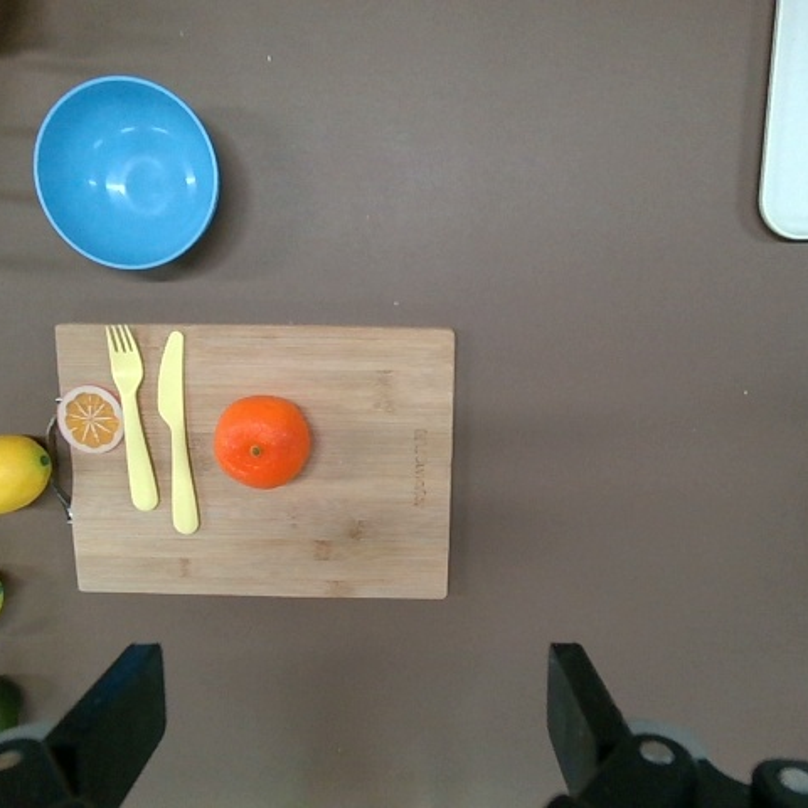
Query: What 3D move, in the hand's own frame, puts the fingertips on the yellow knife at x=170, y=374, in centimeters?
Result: The hand-frame displacement from the fingertips to the yellow knife at x=170, y=374 is 18.1 centimeters to the left, 5.9 centimeters up and 38.5 centimeters forward.
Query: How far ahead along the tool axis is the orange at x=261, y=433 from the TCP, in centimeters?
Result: 33.6 centimeters.
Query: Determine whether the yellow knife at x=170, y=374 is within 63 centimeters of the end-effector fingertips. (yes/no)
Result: yes
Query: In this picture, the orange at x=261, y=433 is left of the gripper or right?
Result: For the orange at x=261, y=433, it's left.
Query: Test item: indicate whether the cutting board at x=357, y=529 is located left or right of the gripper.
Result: I'm going with left.
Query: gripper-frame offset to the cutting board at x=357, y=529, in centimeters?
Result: It's 2.7 centimeters to the left, 7.6 centimeters down and 40.1 centimeters forward.
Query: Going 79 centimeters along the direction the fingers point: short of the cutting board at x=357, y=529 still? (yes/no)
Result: no
